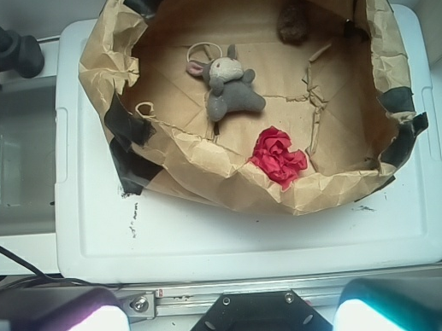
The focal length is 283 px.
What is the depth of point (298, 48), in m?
0.298
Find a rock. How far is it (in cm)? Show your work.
Pixel: (292, 21)
Edges: (277, 22), (308, 22)
Apparent size = 308 − 277 = 31 px
Physical size ≈ 3.2 cm
Distance = focal length × physical size ÷ apparent size = 283 × 3.2 ÷ 31 = 29.2 cm
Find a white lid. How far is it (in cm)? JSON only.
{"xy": [221, 236], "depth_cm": 28.2}
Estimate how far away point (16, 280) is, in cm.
28.0
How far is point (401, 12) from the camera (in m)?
0.299
